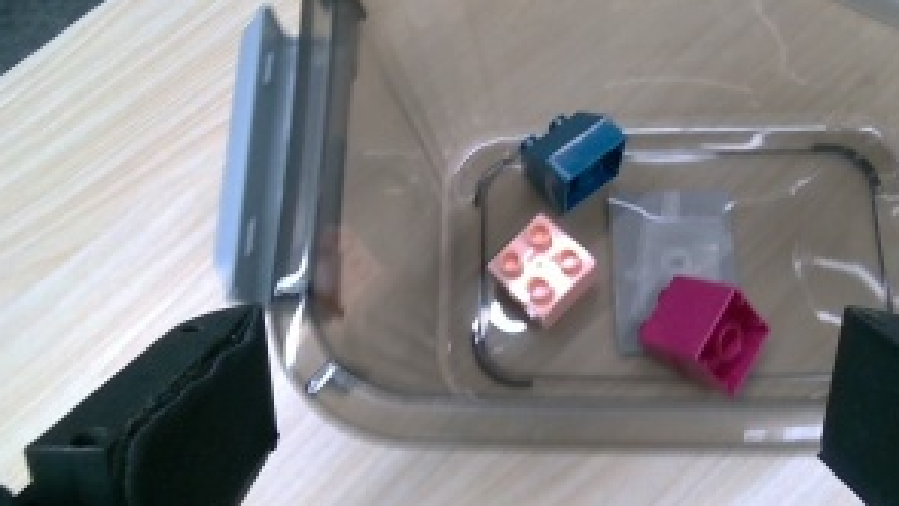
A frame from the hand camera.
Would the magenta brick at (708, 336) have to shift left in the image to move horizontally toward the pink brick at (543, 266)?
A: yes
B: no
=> A: yes
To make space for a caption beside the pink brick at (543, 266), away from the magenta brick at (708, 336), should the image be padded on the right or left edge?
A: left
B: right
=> A: left
